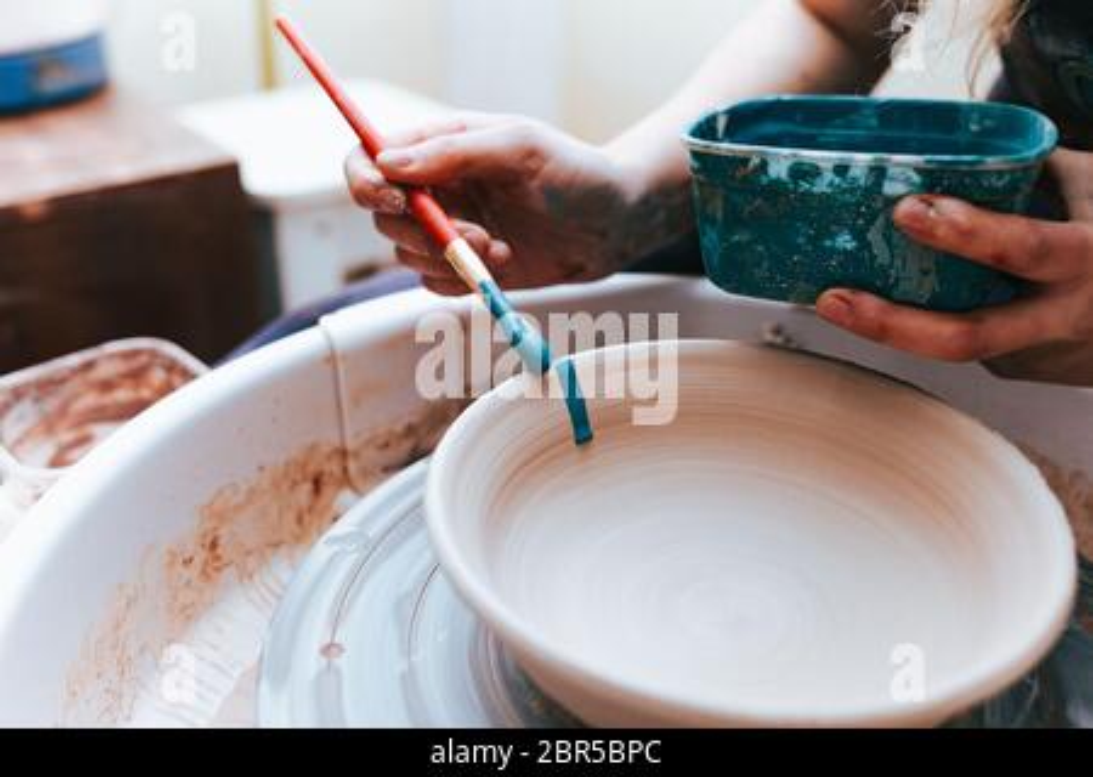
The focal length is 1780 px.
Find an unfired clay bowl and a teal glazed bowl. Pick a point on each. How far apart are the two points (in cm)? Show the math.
Unfired clay bowl: pixel (754, 547), depth ~ 70.5 cm
Teal glazed bowl: pixel (851, 190), depth ~ 65.8 cm
Gap in the image plane ~ 14.0 cm
Depth gap = 70.5 - 65.8 = 4.7 cm
Total distance = sqrt(gap in the image plane**2 + depth gap**2) = sqrt(14.0**2 + 4.7**2) = 14.8 cm
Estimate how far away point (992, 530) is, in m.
0.66
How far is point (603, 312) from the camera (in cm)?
86.6
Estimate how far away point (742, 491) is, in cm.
72.6
